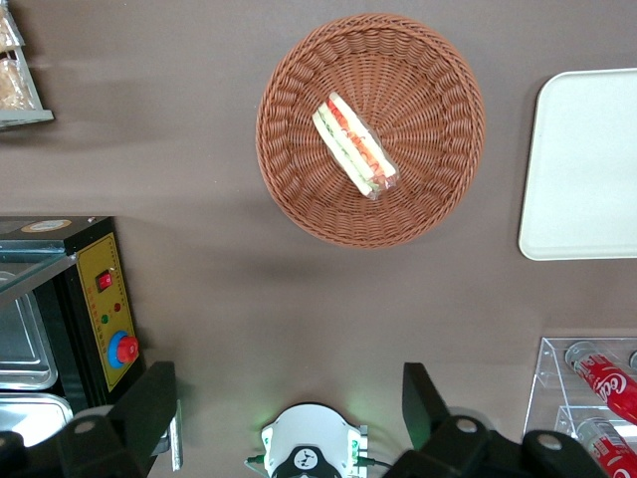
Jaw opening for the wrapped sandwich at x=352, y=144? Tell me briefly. About 54 mm across.
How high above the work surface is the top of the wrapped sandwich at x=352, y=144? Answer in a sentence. Its top is 127 mm up.
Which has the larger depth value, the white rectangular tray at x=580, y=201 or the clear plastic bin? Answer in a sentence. The clear plastic bin is more distant.
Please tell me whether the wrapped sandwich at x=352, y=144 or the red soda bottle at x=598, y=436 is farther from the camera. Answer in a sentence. The red soda bottle, it's more distant.
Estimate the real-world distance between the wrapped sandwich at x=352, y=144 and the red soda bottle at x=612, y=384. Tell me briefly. approx 506 mm
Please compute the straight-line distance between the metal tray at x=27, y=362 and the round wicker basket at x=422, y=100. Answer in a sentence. It's about 707 mm.
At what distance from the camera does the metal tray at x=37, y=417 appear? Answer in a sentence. I'd estimate 614 mm.
